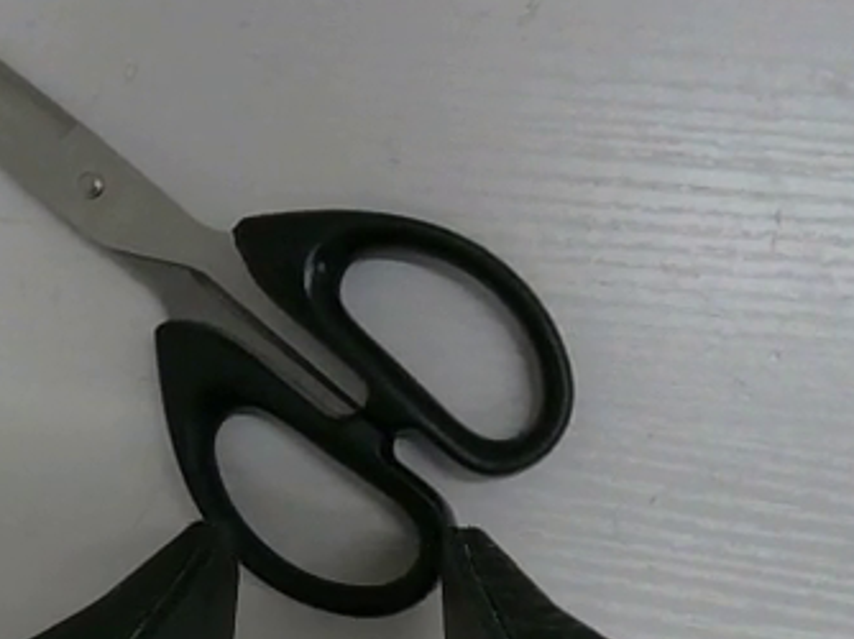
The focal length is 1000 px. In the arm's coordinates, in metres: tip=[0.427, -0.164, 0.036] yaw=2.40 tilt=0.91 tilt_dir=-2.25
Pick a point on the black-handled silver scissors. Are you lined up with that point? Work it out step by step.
Black-handled silver scissors: at (366, 377)
Spot straight below the gripper: (347, 534)
Gap right in the picture ≈ 0.003 m
Gap up in the picture ≈ 0.026 m
Picture right, in the arm's axes = (cos(yaw), sin(yaw)) = (cos(2.40), sin(2.40)) = (-0.737, 0.675)
Picture up, in the arm's axes = (-sin(yaw), cos(yaw)) = (-0.675, -0.737)
Move = gap right × picture right + gap up × picture up = 0.003 × (-0.737, 0.675) + 0.026 × (-0.675, -0.737) = (-0.020, -0.017) m
Target = tip + move = (0.427, -0.164) + (-0.020, -0.017) = (0.407, -0.181) m
Distance to move = √((-0.020)² + (-0.017)²) = 0.026 m
Lined up (within 0.02 m)? 0.026 ≥ 0.02, so no
